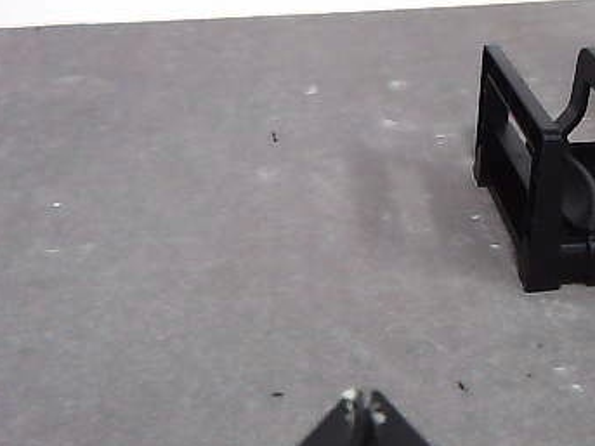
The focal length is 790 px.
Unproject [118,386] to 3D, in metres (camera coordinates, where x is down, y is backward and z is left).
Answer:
(0.065, -0.317, 0.070)

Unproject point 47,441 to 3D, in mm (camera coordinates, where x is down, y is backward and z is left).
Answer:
(80, -293, 90)

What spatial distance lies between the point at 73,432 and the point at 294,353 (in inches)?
3.52

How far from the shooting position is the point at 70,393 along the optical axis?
0.315 m

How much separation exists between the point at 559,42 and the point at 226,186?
13.81 inches

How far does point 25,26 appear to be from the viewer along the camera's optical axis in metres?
0.763

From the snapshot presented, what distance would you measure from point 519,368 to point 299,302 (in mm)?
104

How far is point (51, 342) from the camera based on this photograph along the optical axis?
343 millimetres

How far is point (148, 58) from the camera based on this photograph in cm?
66.9

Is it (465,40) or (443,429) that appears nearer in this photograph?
(443,429)

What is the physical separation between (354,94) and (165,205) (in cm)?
19.4

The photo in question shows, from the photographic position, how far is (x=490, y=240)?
396mm

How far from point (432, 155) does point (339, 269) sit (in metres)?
0.139

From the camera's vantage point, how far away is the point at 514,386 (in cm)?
30.1

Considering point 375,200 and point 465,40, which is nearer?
point 375,200

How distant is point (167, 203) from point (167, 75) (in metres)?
0.214

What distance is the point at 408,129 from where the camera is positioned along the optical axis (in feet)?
1.708

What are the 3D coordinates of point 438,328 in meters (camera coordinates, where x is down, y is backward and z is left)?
(0.046, -0.335, -0.061)

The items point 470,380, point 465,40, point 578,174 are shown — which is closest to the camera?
point 470,380

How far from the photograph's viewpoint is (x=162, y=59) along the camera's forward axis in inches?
26.09

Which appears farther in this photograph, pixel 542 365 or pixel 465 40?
pixel 465 40

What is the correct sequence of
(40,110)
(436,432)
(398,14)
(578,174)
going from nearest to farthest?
(436,432)
(578,174)
(40,110)
(398,14)

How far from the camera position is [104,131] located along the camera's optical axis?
541 millimetres
